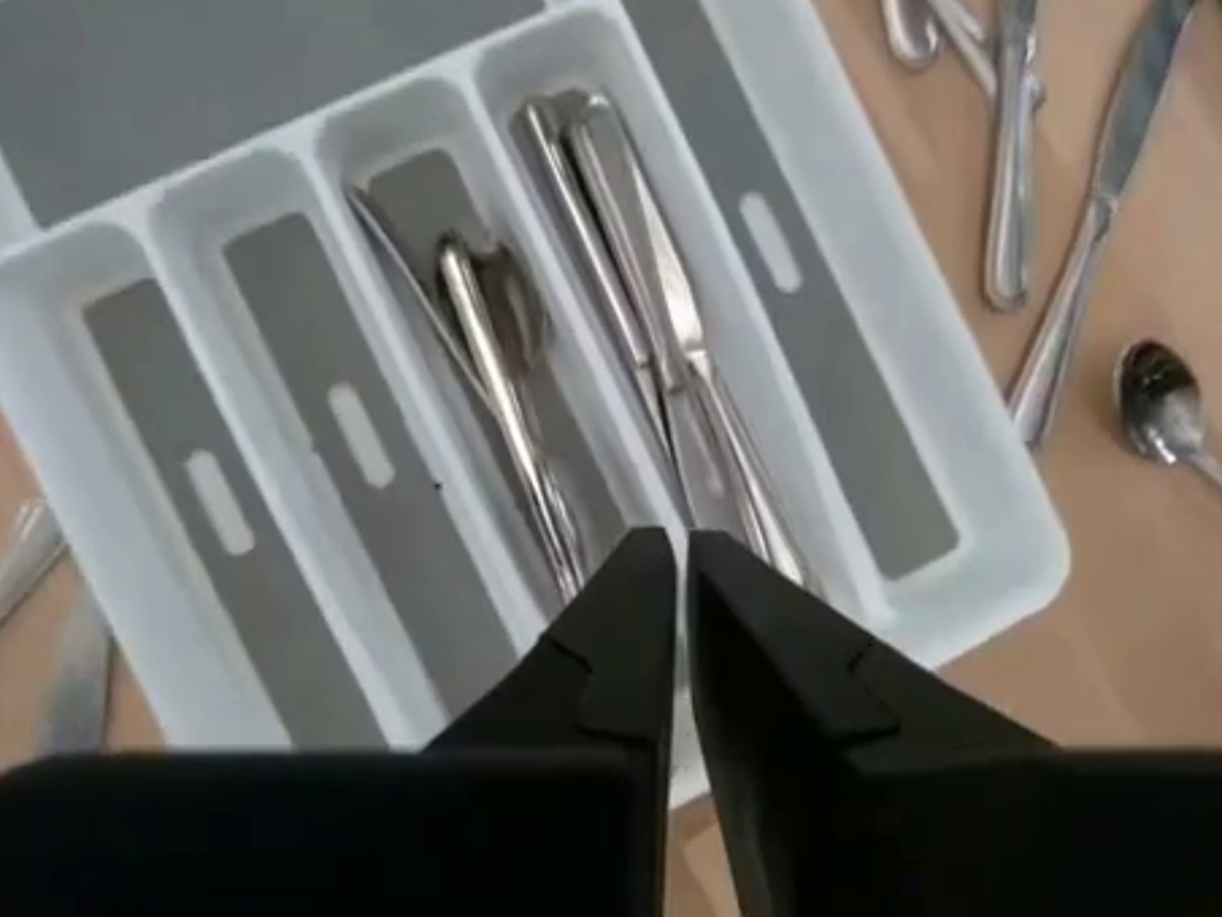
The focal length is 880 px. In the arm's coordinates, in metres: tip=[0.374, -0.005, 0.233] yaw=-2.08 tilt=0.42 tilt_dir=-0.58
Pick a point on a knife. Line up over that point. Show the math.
Knife: at (1142, 82)
Going straight down, the gripper lands at: (605, 509)
Offset right in the picture ≈ 0.228 m
Offset up in the picture ≈ 0.180 m
Picture right, in the arm's axes = (cos(yaw), sin(yaw)) = (cos(-2.08), sin(-2.08)) = (-0.487, -0.873)
Picture up, in the arm's axes = (-sin(yaw), cos(yaw)) = (0.873, -0.487)
Move = offset right × picture right + offset up × picture up = 0.228 × (-0.487, -0.873) + 0.180 × (0.873, -0.487) = (0.046, -0.287) m
New position = tip + move = (0.374, -0.005) + (0.046, -0.287) = (0.420, -0.292) m
Distance to move = √(0.046² + (-0.287)²) = 0.291 m
Lined up already (within 0.02 m)? 0.291 ≥ 0.02, so no
